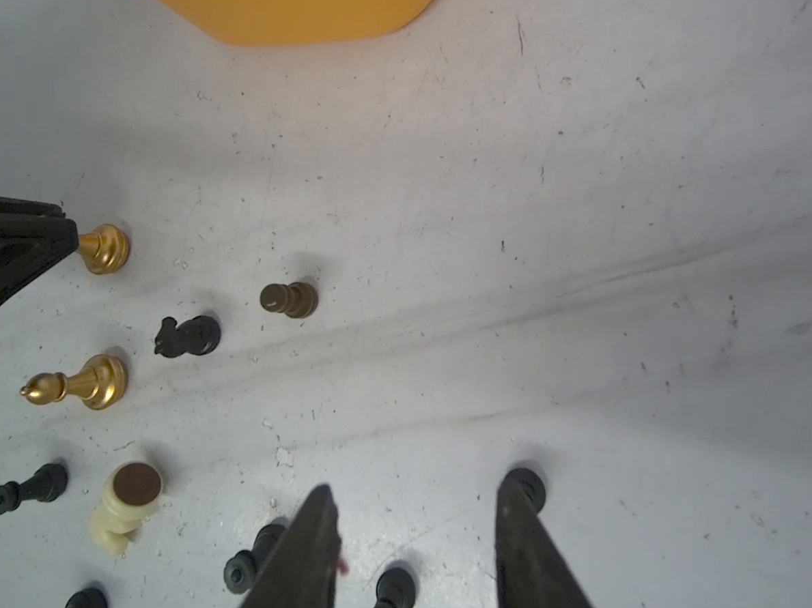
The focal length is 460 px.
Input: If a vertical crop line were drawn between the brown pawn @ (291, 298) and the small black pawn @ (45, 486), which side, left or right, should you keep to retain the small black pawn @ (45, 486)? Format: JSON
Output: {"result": "left"}
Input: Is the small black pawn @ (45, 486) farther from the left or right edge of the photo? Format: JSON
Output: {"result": "right"}
